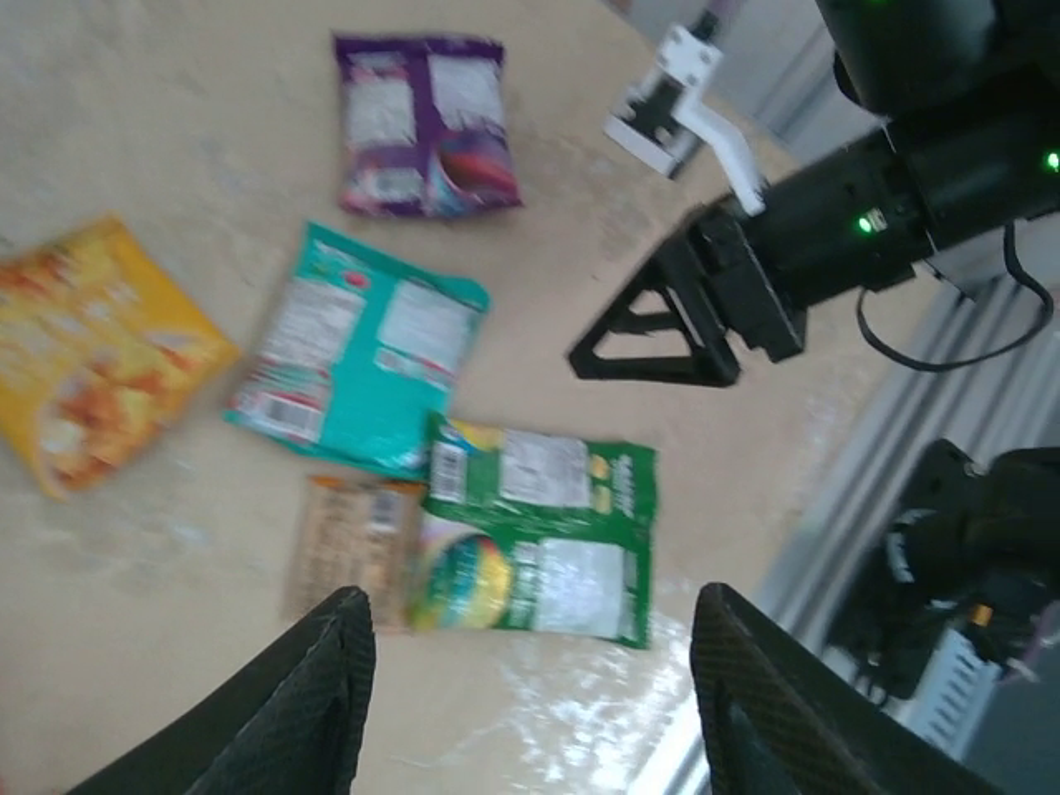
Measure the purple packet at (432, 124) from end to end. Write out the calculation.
Real span ≈ 11.9 cm
Endpoints: (346, 127), (503, 122)
Span in the image = √((503 - 346)² + (127 - 122)²) = 157 px
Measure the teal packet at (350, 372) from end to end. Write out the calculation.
Real span ≈ 14.4 cm
Endpoints: (318, 458), (395, 258)
Span in the image = √((395 - 318)² + (458 - 258)²) = 214 px
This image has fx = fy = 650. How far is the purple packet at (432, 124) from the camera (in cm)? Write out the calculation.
Depth = focal length × real span / span in the image = 650 × 11.9 / 157 = 49.3 cm
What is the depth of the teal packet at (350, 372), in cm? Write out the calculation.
Depth = focal length × real span / span in the image = 650 × 14.4 / 214 = 43.7 cm
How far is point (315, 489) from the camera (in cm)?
40.4
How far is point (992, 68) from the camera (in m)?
0.21
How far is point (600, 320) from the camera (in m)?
0.30
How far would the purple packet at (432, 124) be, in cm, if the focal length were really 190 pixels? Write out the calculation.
Depth = focal length × real span / span in the image = 190 × 11.9 / 157 = 14.4 cm
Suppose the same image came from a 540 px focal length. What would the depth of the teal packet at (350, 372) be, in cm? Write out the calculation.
Depth = focal length × real span / span in the image = 540 × 14.4 / 214 = 36.3 cm
